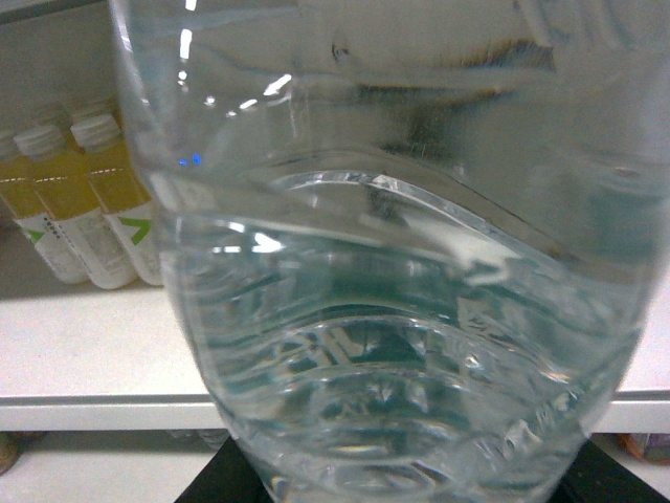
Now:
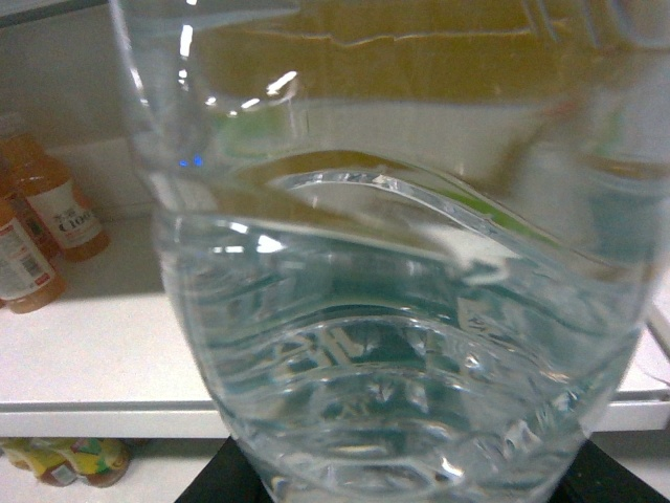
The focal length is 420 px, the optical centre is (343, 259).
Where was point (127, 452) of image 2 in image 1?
[13, 445]
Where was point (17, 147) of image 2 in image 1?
out of view
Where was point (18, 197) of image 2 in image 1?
out of view
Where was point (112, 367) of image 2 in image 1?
out of view
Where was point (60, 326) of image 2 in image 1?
out of view
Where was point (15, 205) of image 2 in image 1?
out of view
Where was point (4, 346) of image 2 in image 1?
out of view
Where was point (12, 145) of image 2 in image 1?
out of view
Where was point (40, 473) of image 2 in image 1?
out of view
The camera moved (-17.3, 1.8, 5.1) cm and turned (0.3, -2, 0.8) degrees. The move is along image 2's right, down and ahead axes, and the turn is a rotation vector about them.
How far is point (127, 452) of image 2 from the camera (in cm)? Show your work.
Same point in image 1: (13, 445)
Lens distortion: small
Corrected for the turn = (13, 445) rotated by (-0.3, 2, -0.8) degrees = (38, 447)
Disparity in x = 38 - 127 = -89 px
Pixels from centre = 38 - 343 = -305 px
Depth = (focal length · move right - pixels from centre · move ahead) / disparity = (420 · (-17.3) - (-305) · 5.1) / (-89) = (-7266 - (-1555.5)) / (-89) = -5710.5 / (-89) = 64.2 cm
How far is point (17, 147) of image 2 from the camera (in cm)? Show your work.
Same point in image 1: out of view, so can't triangulate
Depth ≈ 51.9 cm
